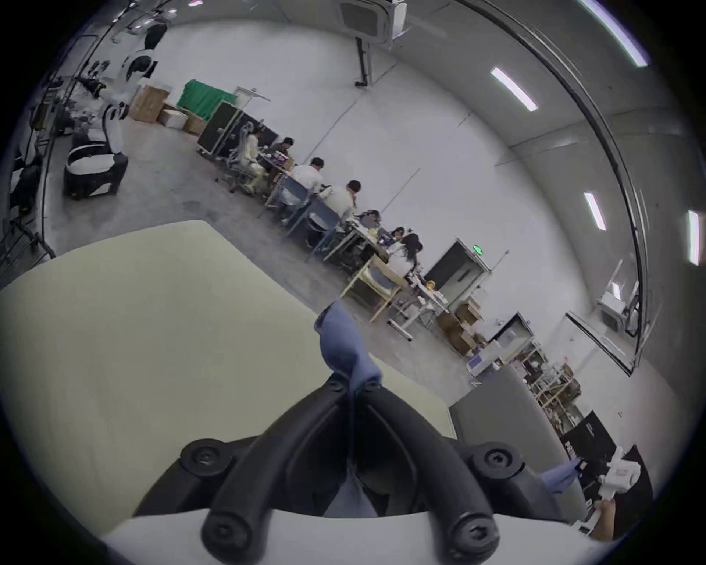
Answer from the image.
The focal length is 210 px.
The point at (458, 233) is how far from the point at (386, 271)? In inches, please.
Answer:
153.0 in
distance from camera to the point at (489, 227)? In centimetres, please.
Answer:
501.7 cm
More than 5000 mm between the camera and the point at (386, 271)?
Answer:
no
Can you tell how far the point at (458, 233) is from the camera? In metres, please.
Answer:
5.195 m
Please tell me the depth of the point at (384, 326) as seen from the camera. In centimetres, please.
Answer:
290.5 cm
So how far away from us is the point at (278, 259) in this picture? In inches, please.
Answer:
91.4 in
